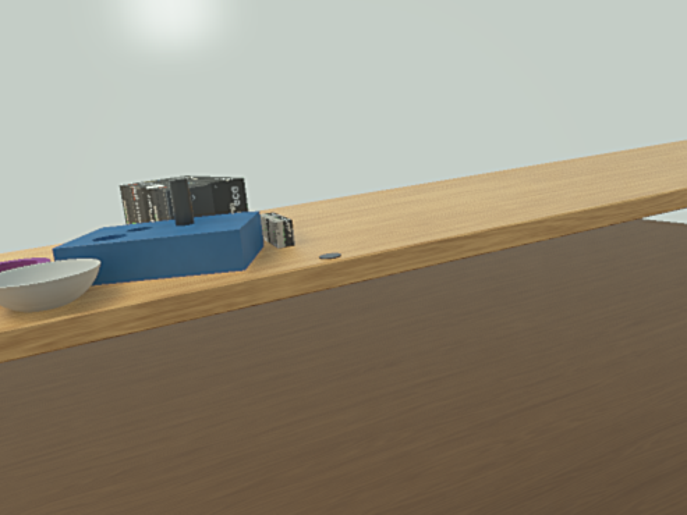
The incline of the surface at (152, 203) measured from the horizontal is 90 deg.
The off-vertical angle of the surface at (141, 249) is 0 deg.
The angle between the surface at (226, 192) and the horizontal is 90 deg.
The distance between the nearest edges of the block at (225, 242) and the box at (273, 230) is 0.9 centimetres.
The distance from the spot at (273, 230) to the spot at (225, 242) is 12.4 centimetres.
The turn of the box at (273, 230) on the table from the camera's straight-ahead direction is 18 deg.
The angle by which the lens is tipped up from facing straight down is 78 deg.
